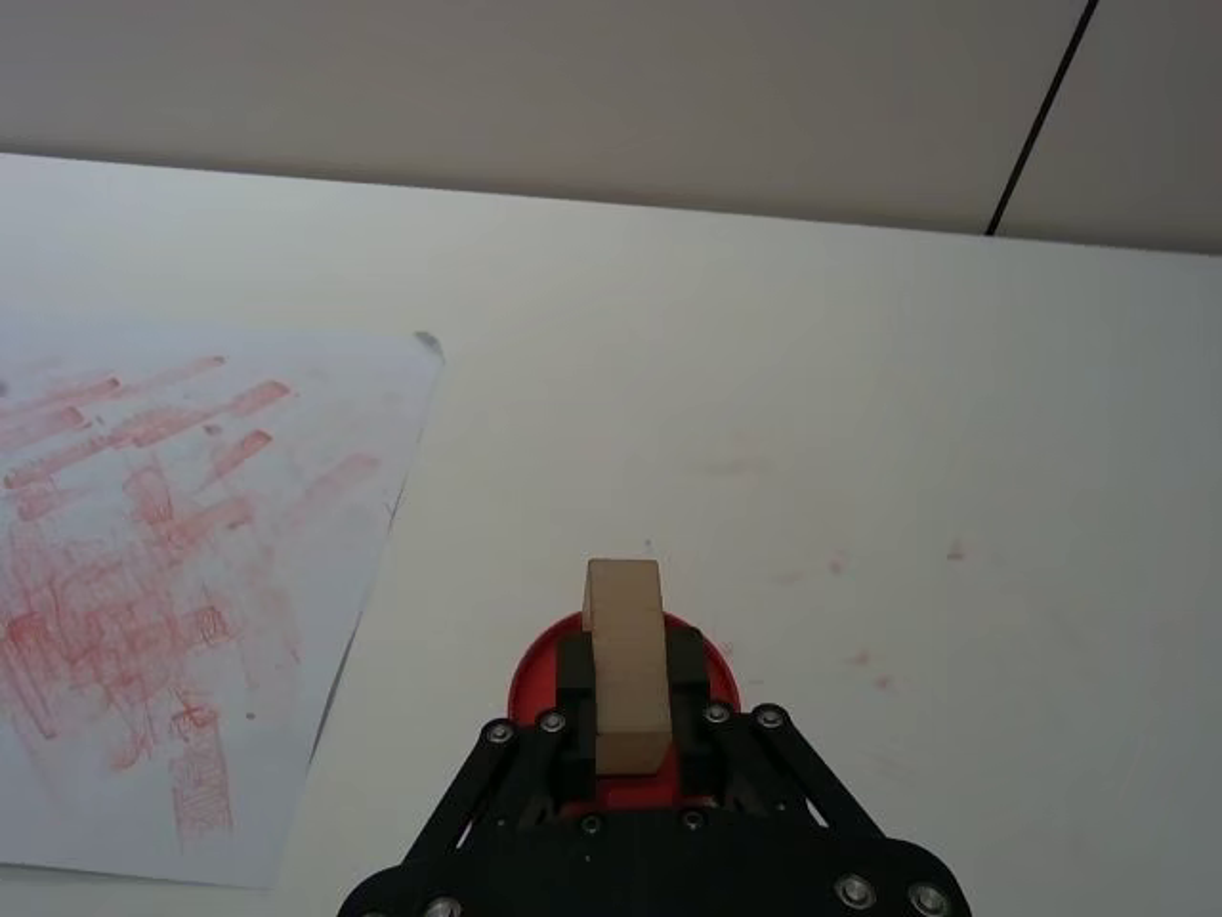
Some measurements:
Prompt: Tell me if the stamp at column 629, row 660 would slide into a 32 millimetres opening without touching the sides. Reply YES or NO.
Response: YES

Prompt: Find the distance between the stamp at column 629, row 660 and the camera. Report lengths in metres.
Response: The stamp at column 629, row 660 sits about 0.162 metres away.

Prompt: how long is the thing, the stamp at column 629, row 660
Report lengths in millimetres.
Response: around 46 millimetres

